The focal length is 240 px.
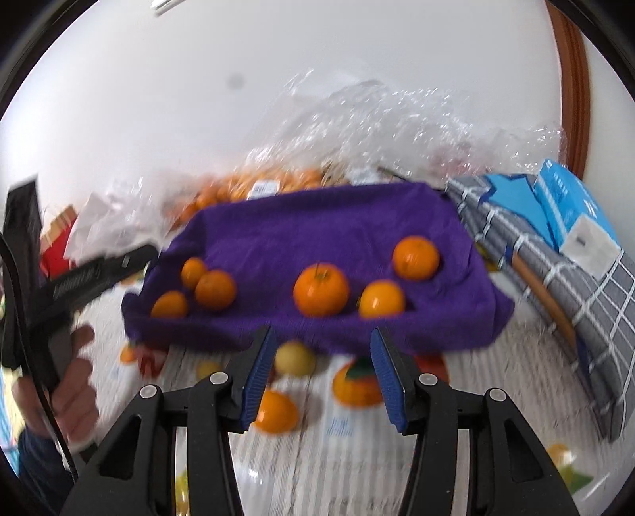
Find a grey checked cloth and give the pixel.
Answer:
(556,286)

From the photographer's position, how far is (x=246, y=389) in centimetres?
7.2

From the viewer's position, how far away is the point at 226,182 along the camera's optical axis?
0.417m

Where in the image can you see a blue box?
(572, 206)

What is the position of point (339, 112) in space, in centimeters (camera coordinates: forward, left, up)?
(34.6, -2.9, 26.2)

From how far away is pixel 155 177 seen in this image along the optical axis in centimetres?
29.5

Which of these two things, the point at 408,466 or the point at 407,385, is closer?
the point at 407,385

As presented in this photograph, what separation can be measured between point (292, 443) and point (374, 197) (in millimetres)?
278

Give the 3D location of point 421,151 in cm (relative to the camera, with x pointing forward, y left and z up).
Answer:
(33.5, -15.8, 19.0)

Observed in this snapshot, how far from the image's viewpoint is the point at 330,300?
0.178 m

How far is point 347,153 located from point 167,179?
295mm

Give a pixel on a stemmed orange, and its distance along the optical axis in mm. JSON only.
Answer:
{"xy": [320, 290], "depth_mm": 178}

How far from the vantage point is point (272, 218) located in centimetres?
32.3

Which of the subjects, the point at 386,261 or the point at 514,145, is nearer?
the point at 386,261

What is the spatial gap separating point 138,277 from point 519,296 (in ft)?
1.588

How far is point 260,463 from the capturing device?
120 mm

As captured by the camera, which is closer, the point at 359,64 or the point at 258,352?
the point at 258,352

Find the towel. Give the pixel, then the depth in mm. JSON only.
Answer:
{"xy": [318, 230], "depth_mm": 293}

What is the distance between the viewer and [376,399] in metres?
0.145

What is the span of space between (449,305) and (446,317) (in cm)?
4.2

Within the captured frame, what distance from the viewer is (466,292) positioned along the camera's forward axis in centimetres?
17.3
